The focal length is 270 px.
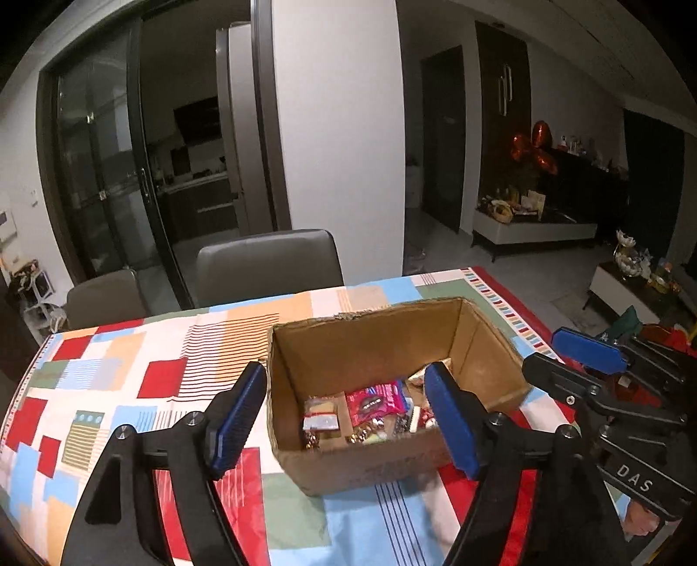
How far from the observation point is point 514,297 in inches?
21.07

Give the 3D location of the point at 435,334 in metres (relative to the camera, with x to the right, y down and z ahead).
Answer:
(0.115, 0.048, 0.327)

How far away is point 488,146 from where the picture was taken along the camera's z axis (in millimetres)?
1897

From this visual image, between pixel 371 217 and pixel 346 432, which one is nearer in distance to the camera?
pixel 346 432

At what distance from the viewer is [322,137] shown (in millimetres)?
1070

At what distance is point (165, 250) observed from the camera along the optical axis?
1.272 metres

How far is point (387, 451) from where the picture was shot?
0.594ft

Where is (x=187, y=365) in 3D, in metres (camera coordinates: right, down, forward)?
(-0.295, 0.130, 0.428)

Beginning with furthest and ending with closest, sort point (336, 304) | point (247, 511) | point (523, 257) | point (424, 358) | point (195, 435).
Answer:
point (523, 257)
point (336, 304)
point (424, 358)
point (247, 511)
point (195, 435)

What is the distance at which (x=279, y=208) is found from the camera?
4.020 feet

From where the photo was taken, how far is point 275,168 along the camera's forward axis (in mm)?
1110

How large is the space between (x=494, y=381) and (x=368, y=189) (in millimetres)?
1183

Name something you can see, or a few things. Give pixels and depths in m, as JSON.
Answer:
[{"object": "open cardboard box", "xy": [384, 344], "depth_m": 0.319}, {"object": "pink packet", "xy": [377, 401], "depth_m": 0.330}, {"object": "white pillar", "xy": [340, 131], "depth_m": 1.067}, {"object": "patchwork cloth", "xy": [131, 383], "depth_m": 0.382}]

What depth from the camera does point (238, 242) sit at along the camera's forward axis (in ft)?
2.062

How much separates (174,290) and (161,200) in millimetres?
2073

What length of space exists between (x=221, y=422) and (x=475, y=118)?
8.966ft

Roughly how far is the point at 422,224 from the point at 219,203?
2458 millimetres
